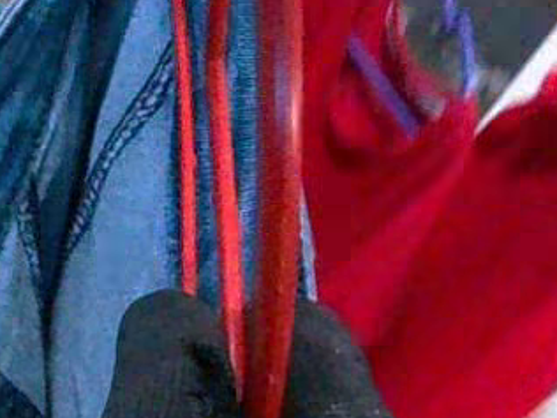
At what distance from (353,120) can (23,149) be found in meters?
0.36

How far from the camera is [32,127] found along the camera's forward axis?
157 millimetres

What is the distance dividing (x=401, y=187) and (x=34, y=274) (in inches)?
11.82

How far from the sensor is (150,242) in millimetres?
141

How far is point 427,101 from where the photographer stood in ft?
1.45

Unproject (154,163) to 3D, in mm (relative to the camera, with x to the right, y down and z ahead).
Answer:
(-27, -10, 151)

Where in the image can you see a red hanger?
(256,131)

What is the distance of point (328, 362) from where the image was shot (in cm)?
7.2

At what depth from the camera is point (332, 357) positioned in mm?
73

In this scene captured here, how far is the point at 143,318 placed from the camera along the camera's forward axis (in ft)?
0.26

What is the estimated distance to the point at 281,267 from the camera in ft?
0.23

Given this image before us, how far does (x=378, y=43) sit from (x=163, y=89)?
0.38 meters

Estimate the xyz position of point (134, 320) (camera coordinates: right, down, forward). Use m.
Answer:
(-0.017, 0.013, 0.081)

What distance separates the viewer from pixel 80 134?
169mm
